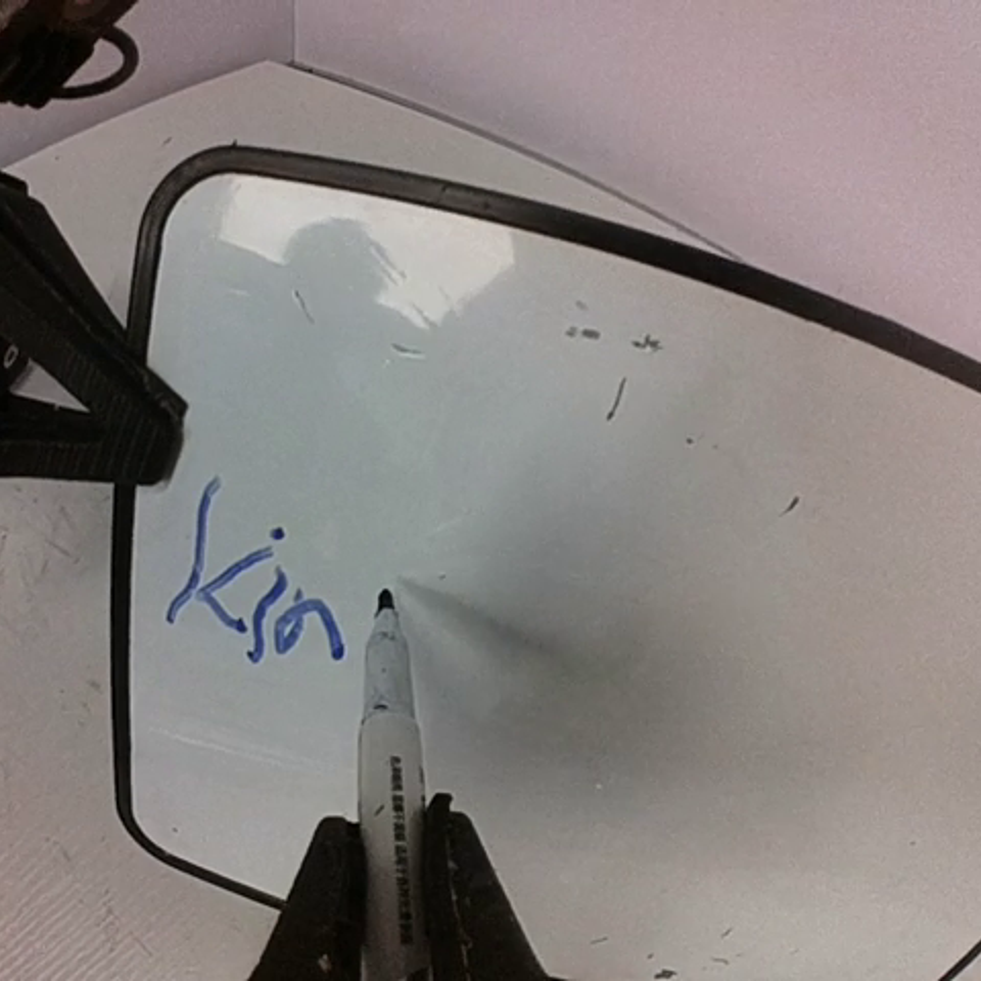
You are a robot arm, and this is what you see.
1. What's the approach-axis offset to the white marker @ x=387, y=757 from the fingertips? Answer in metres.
Approx. 0.010 metres.
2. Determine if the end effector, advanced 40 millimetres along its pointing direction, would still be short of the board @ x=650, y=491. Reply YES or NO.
YES
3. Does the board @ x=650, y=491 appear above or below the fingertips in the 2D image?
In the 2D image, the board @ x=650, y=491 is above the fingertips.
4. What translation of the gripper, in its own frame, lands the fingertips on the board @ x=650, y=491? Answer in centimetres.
Move the gripper 4.7 centimetres to the right, 3.3 centimetres up and 5.1 centimetres forward.
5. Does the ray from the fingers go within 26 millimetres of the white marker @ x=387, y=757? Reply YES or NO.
YES
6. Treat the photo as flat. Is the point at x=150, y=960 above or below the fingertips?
The point at x=150, y=960 appears below the fingertips in the photo.
